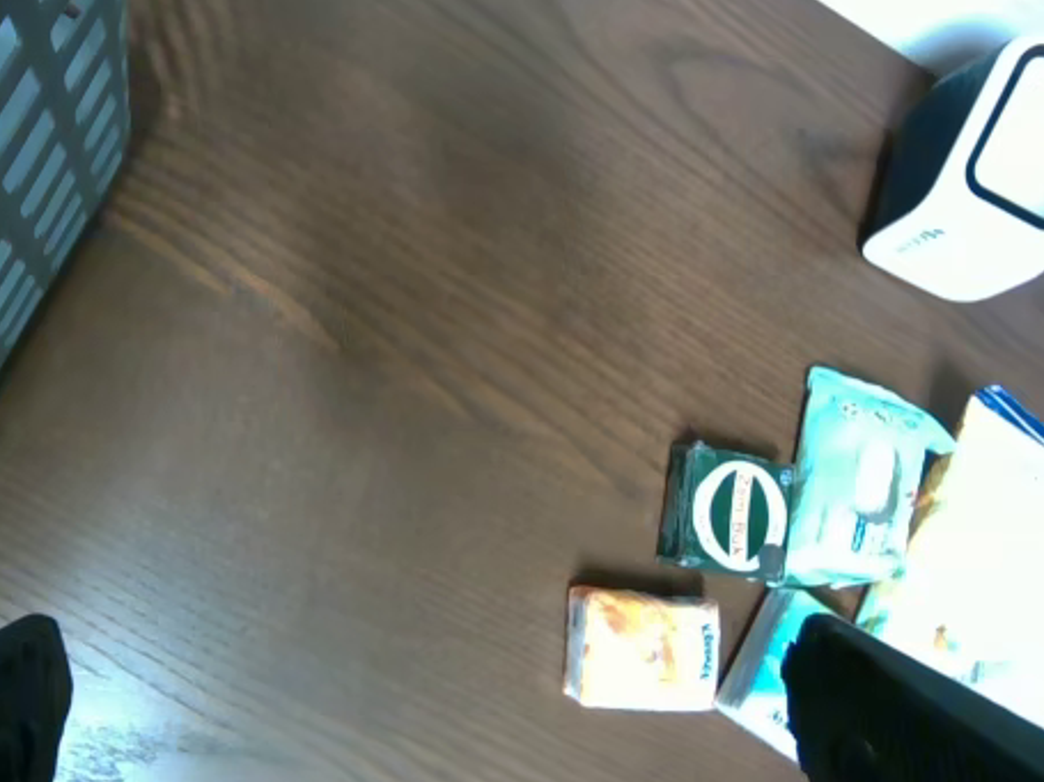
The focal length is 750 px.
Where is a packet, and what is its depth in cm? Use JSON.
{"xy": [870, 432], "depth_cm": 40.9}
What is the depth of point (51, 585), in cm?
32.7
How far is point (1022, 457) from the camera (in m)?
0.41
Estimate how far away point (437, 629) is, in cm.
36.3
